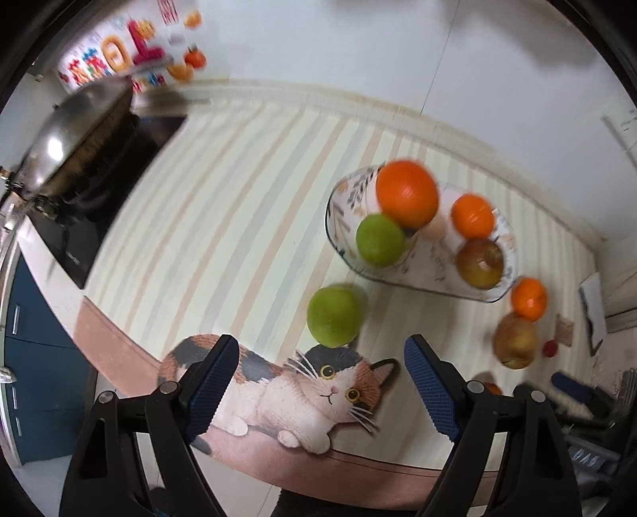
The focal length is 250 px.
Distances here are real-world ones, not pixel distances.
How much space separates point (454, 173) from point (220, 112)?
45.1 centimetres

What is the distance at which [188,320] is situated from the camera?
0.887 feet

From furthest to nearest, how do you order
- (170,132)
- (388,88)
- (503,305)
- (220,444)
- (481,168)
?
(170,132)
(481,168)
(388,88)
(503,305)
(220,444)

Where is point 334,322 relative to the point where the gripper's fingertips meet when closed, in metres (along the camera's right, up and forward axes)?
(0.014, -0.014, 0.093)

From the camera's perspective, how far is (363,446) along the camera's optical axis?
0.742 ft

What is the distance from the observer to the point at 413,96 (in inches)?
11.55

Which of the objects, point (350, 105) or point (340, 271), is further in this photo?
point (350, 105)

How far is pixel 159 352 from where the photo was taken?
0.841ft

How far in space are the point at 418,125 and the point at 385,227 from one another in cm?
23.5

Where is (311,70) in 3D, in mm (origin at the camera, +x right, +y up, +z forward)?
(-15, 332, 306)

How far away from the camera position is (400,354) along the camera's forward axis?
26.0cm

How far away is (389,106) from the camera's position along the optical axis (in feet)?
1.075

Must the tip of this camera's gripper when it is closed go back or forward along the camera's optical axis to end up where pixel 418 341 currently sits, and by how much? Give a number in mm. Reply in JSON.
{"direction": "back", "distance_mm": 25}

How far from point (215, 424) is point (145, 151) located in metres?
0.505

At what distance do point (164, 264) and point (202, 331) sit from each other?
114 millimetres

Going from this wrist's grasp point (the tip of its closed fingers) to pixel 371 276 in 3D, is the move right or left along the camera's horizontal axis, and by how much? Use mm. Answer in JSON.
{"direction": "right", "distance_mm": 56}

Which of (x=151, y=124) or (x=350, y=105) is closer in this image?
(x=350, y=105)

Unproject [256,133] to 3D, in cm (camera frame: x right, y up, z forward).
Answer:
(-10.9, 23.4, 36.2)

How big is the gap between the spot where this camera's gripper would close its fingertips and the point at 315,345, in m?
0.143

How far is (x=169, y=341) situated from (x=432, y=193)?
0.365m

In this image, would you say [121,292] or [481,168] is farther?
[481,168]

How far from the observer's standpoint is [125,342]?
0.257m

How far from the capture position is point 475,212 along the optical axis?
255 millimetres

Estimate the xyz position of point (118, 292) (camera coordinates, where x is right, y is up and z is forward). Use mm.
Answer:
(-308, -35, 279)

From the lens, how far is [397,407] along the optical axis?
9.49 inches

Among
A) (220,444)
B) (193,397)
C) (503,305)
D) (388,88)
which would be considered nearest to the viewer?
(193,397)

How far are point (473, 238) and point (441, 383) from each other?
247 millimetres
